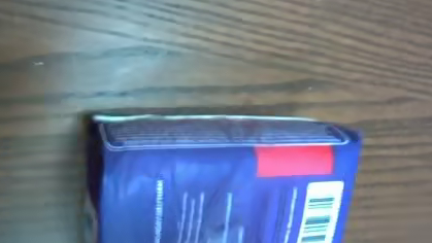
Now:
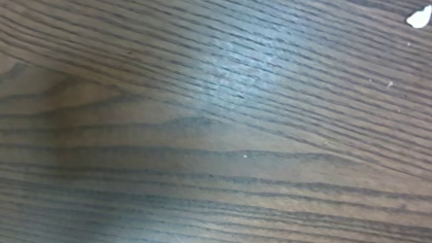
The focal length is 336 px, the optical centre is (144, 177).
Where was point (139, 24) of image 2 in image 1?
out of view
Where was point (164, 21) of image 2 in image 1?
out of view
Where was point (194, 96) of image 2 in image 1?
out of view
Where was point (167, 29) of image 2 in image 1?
out of view
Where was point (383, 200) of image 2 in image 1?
[226, 98]
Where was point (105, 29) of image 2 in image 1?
out of view
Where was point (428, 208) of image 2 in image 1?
[275, 100]
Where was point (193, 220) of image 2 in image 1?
out of view
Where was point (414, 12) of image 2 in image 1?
out of view
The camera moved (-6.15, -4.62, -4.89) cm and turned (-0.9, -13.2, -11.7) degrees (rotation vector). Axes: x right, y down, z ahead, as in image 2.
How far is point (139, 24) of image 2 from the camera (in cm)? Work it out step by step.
Same point in image 1: out of view, so can't triangulate
Estimated depth ≈ 18.7 cm
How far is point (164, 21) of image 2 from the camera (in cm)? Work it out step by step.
Same point in image 1: out of view, so can't triangulate
Estimated depth ≈ 18.6 cm
